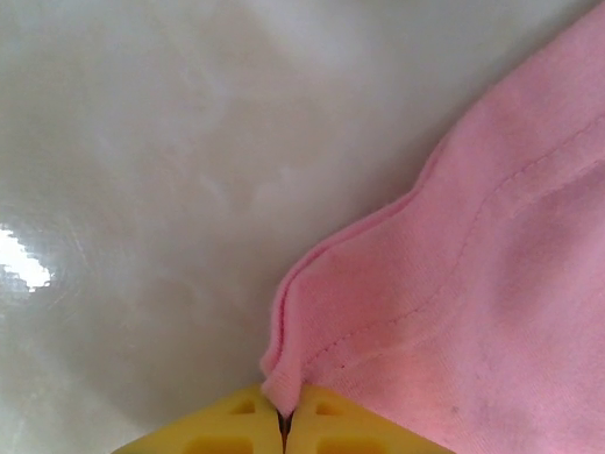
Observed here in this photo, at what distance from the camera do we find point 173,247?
0.084m

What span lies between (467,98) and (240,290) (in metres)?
0.057

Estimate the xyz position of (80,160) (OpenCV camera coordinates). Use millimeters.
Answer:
(-39, -12, 78)

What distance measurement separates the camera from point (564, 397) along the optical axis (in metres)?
0.103

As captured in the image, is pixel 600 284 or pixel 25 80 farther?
pixel 600 284

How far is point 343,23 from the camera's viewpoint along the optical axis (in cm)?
8.2

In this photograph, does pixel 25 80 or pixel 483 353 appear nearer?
pixel 25 80

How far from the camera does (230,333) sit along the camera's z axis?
0.293ft

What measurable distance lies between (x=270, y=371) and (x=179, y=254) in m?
0.028

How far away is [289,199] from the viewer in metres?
0.086

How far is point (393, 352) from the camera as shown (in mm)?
92

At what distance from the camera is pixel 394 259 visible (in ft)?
0.292

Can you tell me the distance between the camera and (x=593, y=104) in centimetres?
9.0

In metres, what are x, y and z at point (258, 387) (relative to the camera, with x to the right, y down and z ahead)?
(-0.008, 0.031, 0.086)

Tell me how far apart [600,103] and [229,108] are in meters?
0.070

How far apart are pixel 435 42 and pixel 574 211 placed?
4.3 cm

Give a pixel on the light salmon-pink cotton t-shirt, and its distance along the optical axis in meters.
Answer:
[522,286], 0.095 meters
